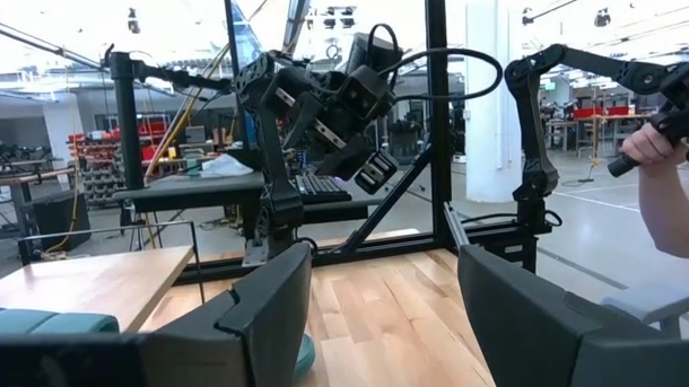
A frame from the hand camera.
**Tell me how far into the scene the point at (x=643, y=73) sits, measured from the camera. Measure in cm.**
I'd say 58.1 cm.

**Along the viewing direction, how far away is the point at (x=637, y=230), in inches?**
The camera is 118.3 in from the point at (x=637, y=230).

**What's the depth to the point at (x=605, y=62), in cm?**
Depth: 63.2 cm.

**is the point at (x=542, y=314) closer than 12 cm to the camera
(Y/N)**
Y

